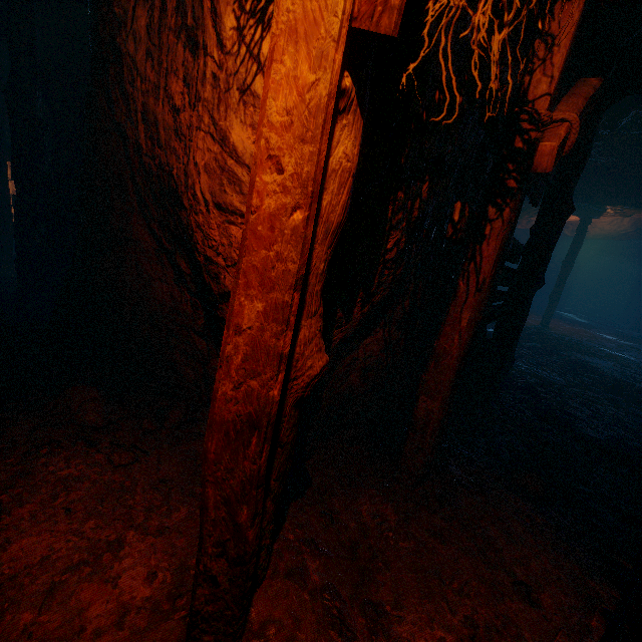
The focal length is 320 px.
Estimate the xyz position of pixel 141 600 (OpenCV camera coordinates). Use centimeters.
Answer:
(-95, 148, 171)

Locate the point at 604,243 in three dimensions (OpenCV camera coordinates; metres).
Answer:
(18.10, -4.96, 20.50)

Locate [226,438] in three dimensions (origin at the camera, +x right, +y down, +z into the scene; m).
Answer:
(-0.35, 0.43, 1.18)

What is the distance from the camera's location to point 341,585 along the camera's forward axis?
6.48 feet

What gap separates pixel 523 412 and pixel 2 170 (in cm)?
979

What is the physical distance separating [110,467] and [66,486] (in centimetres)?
28

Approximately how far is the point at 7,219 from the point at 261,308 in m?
7.90

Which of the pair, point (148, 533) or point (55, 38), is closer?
point (148, 533)

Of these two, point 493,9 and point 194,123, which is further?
point 194,123

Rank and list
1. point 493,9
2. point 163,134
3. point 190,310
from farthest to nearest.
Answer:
1. point 190,310
2. point 163,134
3. point 493,9

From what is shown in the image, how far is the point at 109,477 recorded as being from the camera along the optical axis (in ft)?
7.50

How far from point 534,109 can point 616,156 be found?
24.8 feet

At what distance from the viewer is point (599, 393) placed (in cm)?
636

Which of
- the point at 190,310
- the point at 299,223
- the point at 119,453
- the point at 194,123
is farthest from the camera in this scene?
the point at 190,310

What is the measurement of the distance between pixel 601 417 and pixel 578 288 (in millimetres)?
31113

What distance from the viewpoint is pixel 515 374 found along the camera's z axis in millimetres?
6496

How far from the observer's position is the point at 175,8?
7.86ft

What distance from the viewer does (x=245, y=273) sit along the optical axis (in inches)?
41.1

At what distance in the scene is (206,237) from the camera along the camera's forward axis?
2.34m

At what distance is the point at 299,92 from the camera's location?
92 cm

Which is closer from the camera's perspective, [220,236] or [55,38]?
[220,236]

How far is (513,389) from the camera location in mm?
5613

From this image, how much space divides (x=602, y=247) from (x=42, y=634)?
92.1 feet
